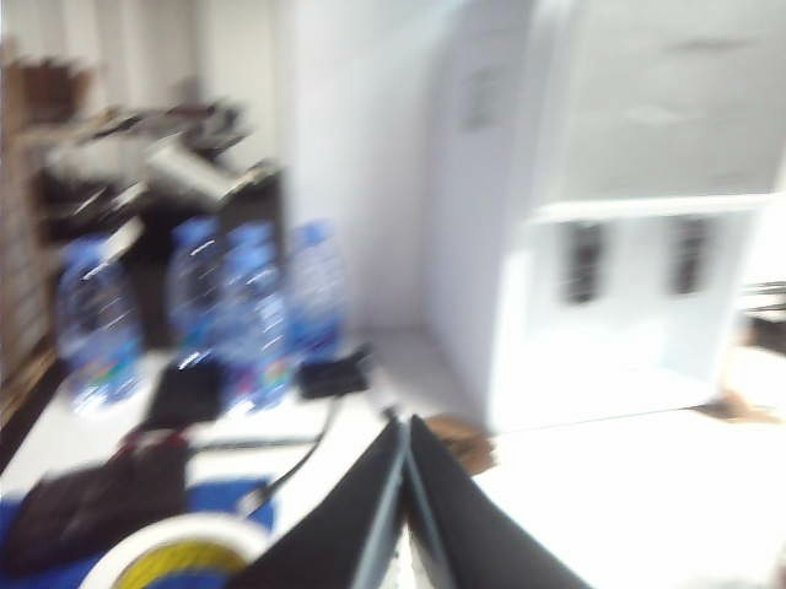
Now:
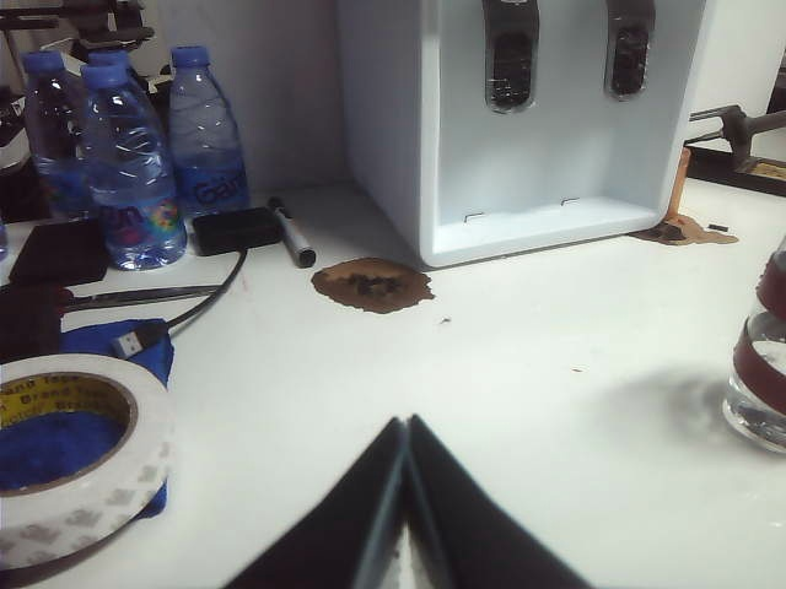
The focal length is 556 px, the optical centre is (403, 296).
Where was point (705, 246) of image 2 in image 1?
[756, 426]
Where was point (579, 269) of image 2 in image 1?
[639, 444]
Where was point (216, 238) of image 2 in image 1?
[316, 388]
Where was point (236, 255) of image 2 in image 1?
[330, 404]
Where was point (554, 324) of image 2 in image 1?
[616, 503]
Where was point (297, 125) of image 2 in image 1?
[386, 282]
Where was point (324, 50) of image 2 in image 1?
[415, 225]
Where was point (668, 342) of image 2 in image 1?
[722, 533]
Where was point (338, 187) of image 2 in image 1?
[417, 335]
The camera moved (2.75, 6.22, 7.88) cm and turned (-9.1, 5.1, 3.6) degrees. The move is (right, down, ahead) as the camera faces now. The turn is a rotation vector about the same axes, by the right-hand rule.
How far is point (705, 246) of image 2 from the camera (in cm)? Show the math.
Match in image 1: (756, 426)
Lens distortion: small
Without the rotation = (756, 426) rotated by (9.1, -5.1, -3.6) degrees = (688, 312)
Shift in y = 312 - 246 = 66 px
Pixels from centre = 312 - 296 = 16 px
Depth = (focal length * move down - pixels from centre * move ahead) / shift = (556 * 6.22 - 16 * 7.88) / 66 = (3458.32 - 126.08) / 66 = 3332.24 / 66 = 50.5 cm
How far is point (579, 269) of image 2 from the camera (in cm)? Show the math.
Match in image 1: (639, 444)
Lens distortion: small
Without the rotation = (639, 444) rotated by (9.1, -5.1, -3.6) degrees = (583, 337)
Shift in y = 337 - 269 = 68 px
Pixels from centre = 337 - 296 = 41 px
Depth = (focal length * move down - pixels from centre * move ahead) / shift = (556 * 6.22 - 41 * 7.88) / 68 = (3458.32 - 323.08) / 68 = 3135.24 / 68 = 46.1 cm
